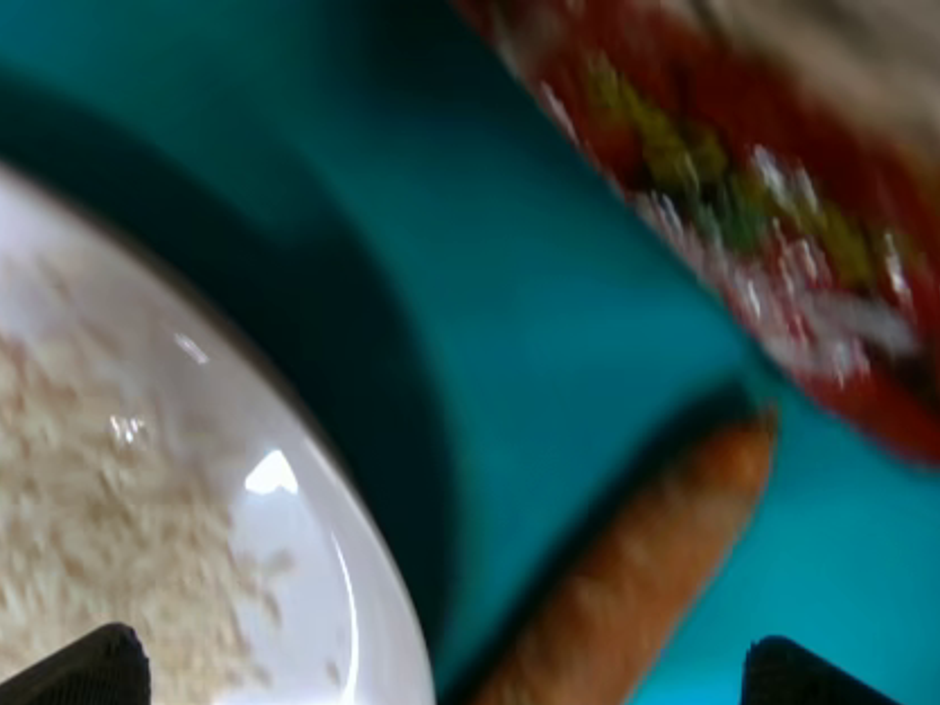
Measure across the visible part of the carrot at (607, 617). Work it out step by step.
Real size ≈ 1.7 cm
Edge pixels: (558, 586), (660, 650)
Apparent size = sqrt((660 - 558)^2 + (650 - 586)^2) = 120 px
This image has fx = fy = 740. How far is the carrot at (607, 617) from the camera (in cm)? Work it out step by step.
Distance = focal length * real size / apparent size = 740 * 1.7 / 120 = 10.5 cm
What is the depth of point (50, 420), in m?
0.10
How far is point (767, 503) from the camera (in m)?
0.11
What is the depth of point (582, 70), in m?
0.07
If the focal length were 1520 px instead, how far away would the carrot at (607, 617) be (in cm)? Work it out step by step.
Distance = focal length * real size / apparent size = 1520 * 1.7 / 120 = 21.5 cm
